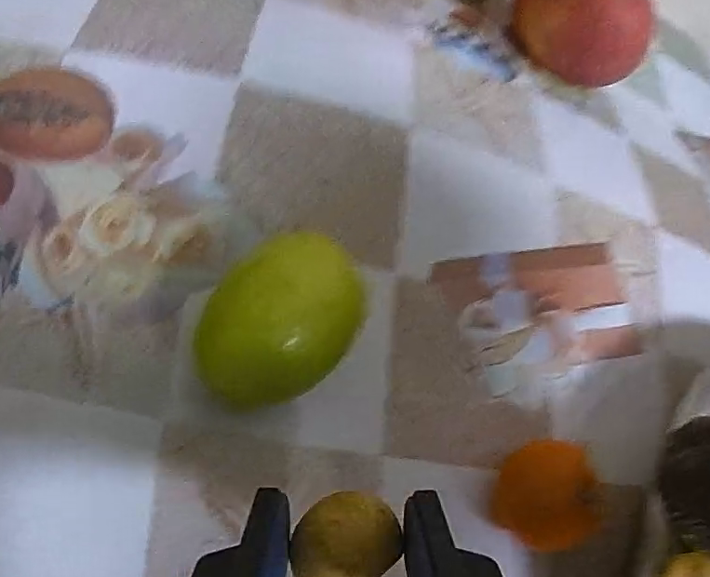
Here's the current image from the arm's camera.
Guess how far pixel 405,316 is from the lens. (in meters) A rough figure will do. 0.19 meters
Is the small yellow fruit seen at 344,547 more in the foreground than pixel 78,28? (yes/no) yes
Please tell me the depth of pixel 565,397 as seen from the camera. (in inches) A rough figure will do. 8 inches
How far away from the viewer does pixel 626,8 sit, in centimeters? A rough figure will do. 24 centimeters
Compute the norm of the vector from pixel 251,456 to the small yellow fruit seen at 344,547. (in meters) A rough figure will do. 0.06 meters
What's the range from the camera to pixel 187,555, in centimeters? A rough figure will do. 14 centimeters
